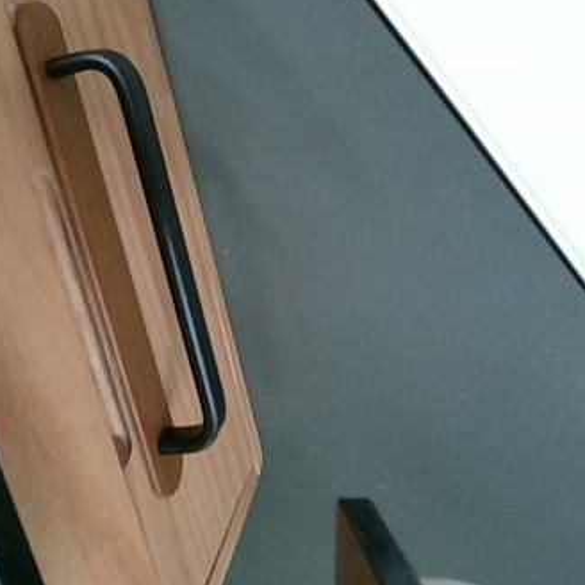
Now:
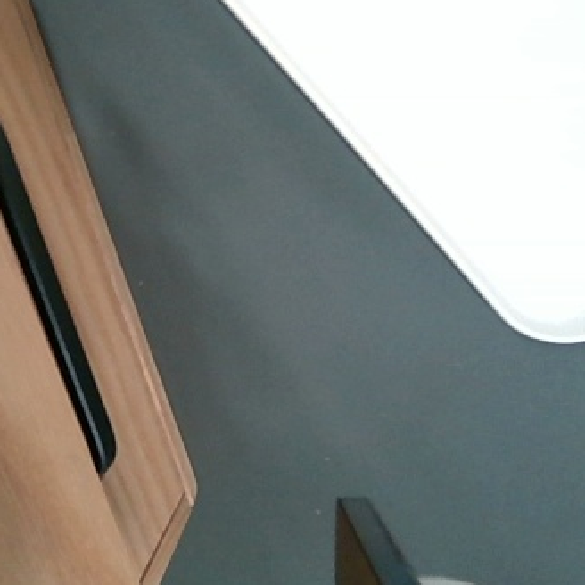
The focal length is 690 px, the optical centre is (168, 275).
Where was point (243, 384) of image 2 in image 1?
[321, 358]
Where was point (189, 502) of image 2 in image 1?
[257, 472]
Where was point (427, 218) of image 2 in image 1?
[533, 201]
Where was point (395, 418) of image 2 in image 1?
[474, 400]
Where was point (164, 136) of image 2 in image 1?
[267, 103]
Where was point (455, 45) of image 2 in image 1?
out of view
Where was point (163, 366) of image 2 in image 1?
[239, 336]
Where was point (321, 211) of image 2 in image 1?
[423, 188]
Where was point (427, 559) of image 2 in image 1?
[490, 540]
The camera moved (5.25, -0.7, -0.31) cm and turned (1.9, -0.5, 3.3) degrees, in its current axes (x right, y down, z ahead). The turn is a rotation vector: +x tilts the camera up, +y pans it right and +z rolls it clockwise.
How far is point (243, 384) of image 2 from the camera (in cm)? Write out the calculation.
In image 1: (321, 358)
Lens distortion: small
Without the rotation = (321, 358) rotated by (-1.9, 0.5, -3.3) degrees = (333, 372)
Parallax in x = 333 − 243 = 90 px
Pixels from centre = 333 − 168 = 165 px
Depth = (focal length × move right − pixels from centre × move ahead) / parallax = (690 × 5.25 − 165 × (-0.31)) / 90 = (3622.5 − (-51.15)) / 90 = 3673.65 / 90 = 40.8 cm
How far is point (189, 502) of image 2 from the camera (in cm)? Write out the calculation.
In image 1: (257, 472)
Lens distortion: small
Without the rotation = (257, 472) rotated by (-1.9, 0.5, -3.3) degrees = (276, 492)
Parallax in x = 276 − 189 = 87 px
Pixels from centre = 276 − 168 = 108 px
Depth = (focal length × move right − pixels from centre × move ahead) / parallax = (690 × 5.25 − 108 × (-0.31)) / 87 = (3622.5 − (-33.48)) / 87 = 3655.98 / 87 = 42.0 cm
